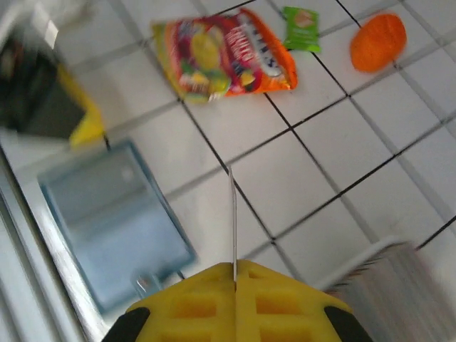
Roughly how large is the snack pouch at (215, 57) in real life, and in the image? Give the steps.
Actual size ≈ 15.0 cm
Edges: (163, 67), (282, 45)
Size in pixels = √((282 - 163)² + (67 - 45)²) = 121 px
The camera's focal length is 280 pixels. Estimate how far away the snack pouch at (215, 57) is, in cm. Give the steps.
Distance = focal length · actual size / size in pixels = 280 · 15.0 / 121 = 34.7 cm
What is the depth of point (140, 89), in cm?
34.4
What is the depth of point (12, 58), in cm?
21.0
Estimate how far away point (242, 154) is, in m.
0.332
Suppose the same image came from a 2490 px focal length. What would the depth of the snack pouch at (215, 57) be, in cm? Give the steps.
Distance = focal length · actual size / size in pixels = 2490 · 15.0 / 121 = 308.7 cm
